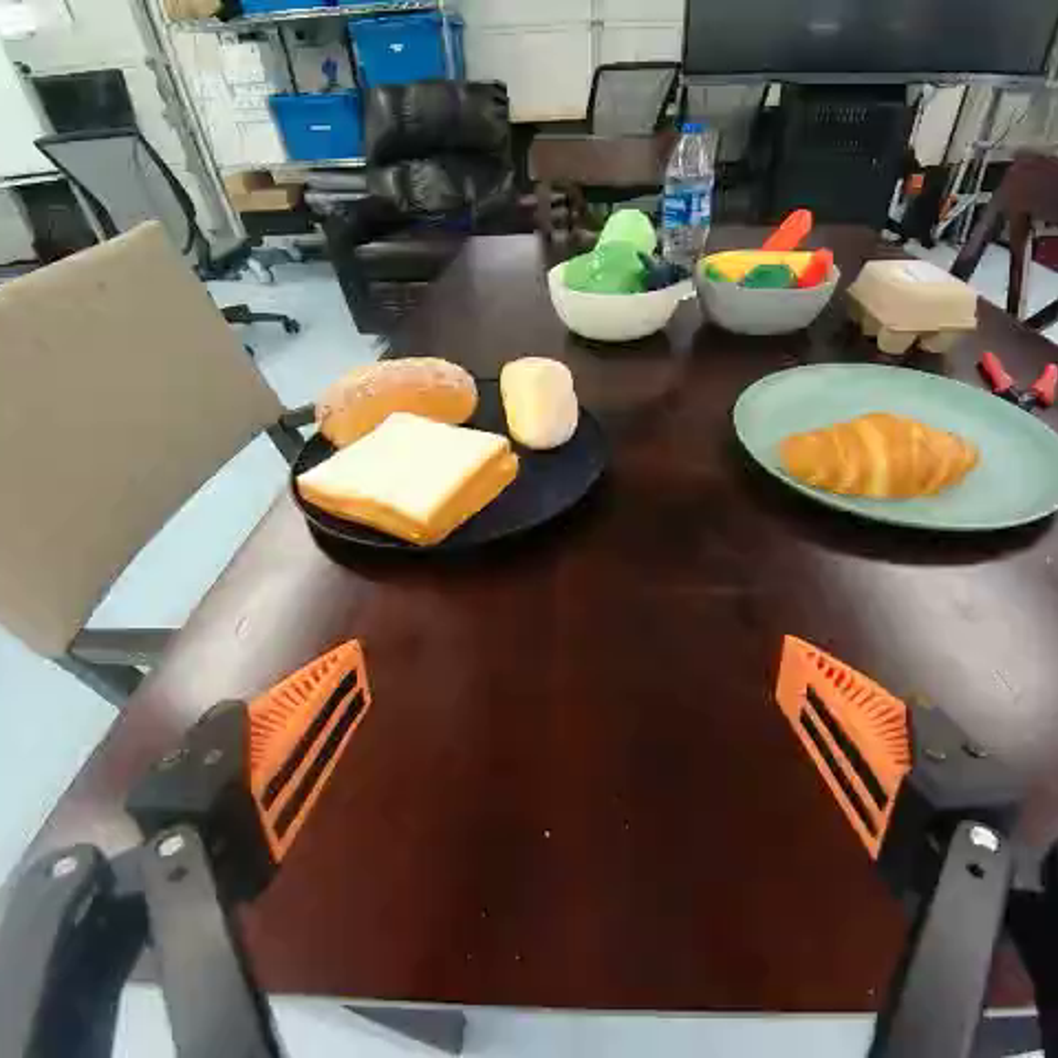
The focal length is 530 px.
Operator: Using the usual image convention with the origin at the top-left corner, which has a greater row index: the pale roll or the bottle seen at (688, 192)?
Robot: The pale roll.
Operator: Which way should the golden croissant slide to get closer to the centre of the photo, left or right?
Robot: Left.
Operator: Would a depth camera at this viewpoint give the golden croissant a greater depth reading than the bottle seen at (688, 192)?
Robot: No.
